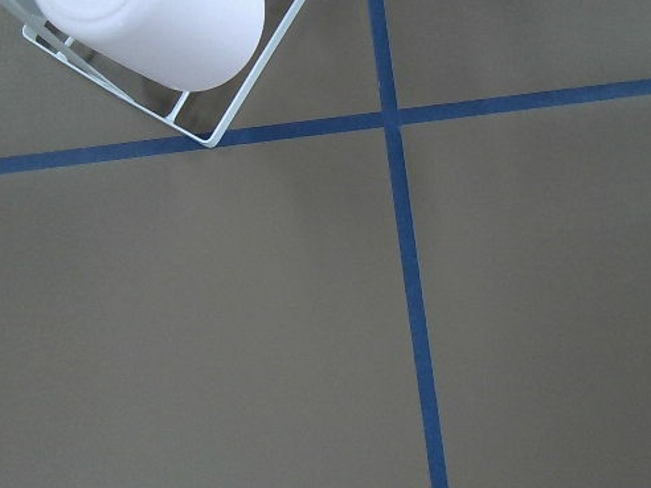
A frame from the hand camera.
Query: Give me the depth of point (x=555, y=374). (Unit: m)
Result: Estimated at 0.371 m.
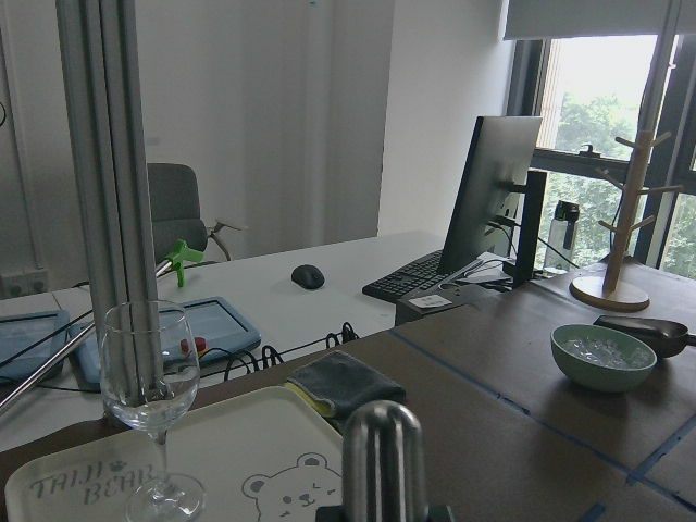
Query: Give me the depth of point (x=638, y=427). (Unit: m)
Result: Estimated at 0.582 m.
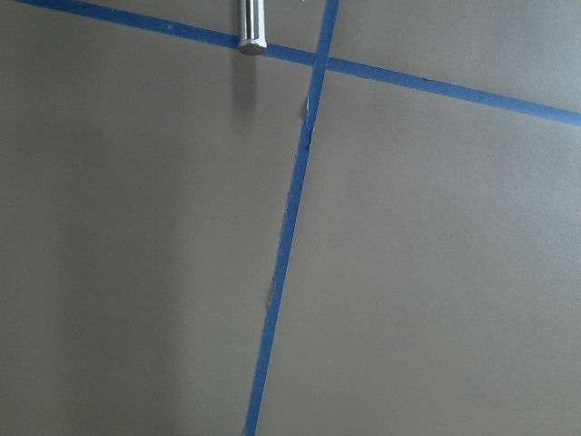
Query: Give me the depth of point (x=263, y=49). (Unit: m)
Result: Estimated at 0.278 m.
